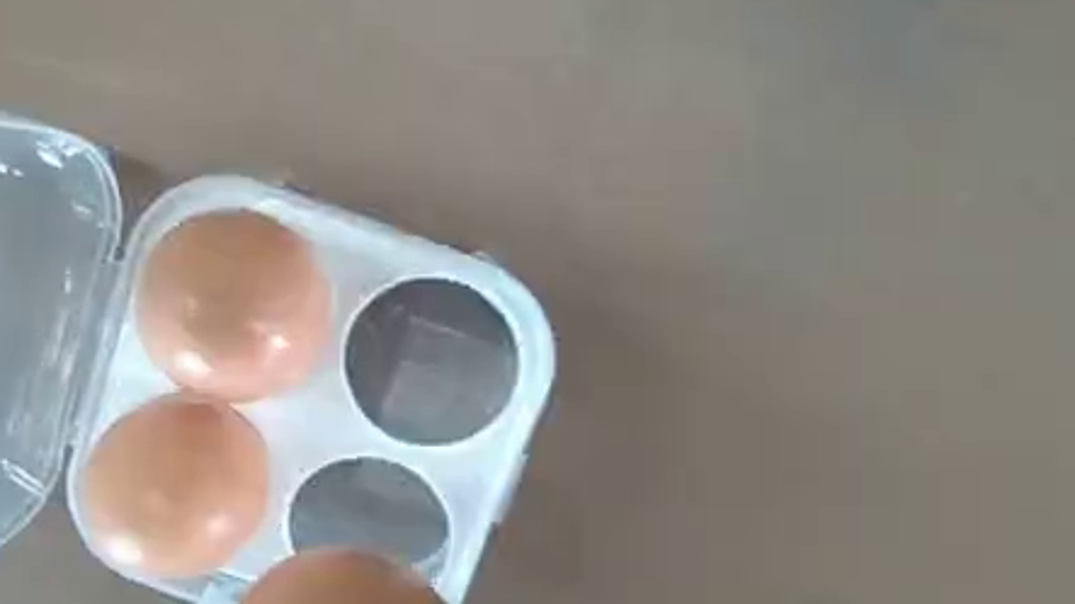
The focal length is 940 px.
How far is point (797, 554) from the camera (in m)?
0.26
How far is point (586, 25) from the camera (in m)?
0.23
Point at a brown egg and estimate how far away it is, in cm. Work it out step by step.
Pixel: (231, 292)
Edges: (137, 306), (331, 306)
Span in pixels = 331 − 137 = 194 px
Physical span ≈ 4.2 cm
Distance from the camera = focal length × physical span / span in pixels = 940 × 4.2 / 194 = 20.4 cm
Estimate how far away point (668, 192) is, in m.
0.24
